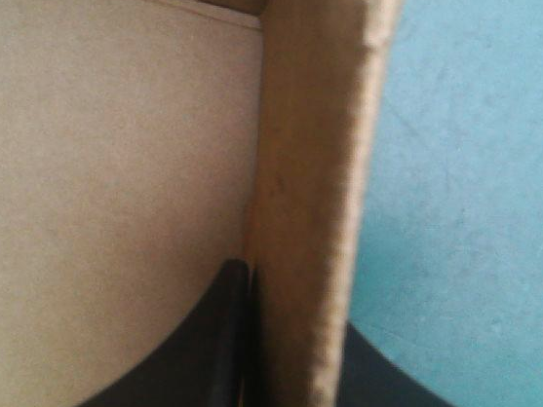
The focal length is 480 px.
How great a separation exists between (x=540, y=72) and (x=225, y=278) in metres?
0.109

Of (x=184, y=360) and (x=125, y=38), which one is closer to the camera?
(x=184, y=360)

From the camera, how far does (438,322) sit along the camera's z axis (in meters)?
0.154

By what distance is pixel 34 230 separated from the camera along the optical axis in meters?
0.140

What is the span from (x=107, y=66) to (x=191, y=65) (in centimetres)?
2.3

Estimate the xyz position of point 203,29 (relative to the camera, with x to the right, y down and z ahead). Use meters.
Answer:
(-0.019, -0.048, 0.129)

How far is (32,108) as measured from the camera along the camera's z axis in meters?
0.133

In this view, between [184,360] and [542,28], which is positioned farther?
[542,28]

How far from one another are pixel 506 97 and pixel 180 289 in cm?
11.0

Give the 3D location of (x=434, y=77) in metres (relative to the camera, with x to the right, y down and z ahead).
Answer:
(0.048, -0.037, 0.141)

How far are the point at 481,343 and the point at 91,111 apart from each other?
0.136m

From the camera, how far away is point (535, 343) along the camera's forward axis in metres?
0.154

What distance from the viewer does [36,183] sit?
13.7cm

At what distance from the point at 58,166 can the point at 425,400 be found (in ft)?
0.368

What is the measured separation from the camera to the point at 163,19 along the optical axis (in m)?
0.128

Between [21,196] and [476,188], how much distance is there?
133mm

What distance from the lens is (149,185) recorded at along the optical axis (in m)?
0.137

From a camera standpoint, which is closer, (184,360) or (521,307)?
(184,360)

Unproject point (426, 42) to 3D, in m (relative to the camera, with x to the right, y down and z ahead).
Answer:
(0.045, -0.047, 0.140)

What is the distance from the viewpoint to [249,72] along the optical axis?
0.429 feet

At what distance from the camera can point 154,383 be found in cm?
7.0
